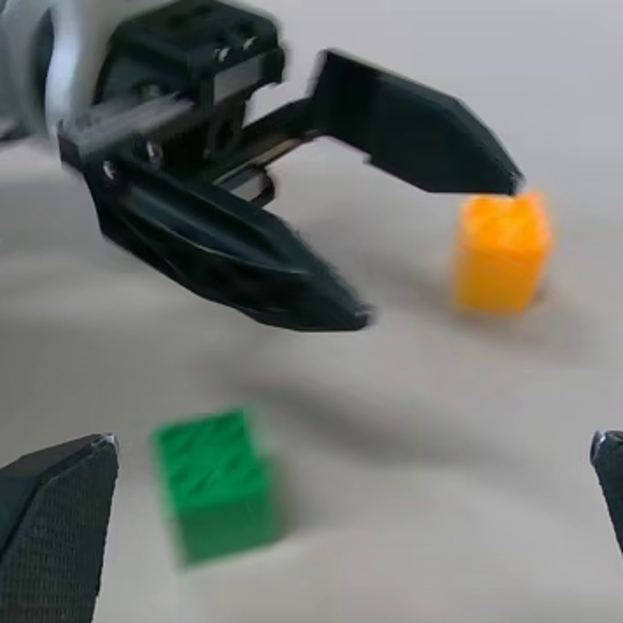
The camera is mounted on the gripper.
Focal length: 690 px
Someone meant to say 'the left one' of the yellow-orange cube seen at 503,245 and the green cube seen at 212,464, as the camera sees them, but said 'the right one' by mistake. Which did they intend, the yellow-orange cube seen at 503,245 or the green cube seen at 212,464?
the green cube
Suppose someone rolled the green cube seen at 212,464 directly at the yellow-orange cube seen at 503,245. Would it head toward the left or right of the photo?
right
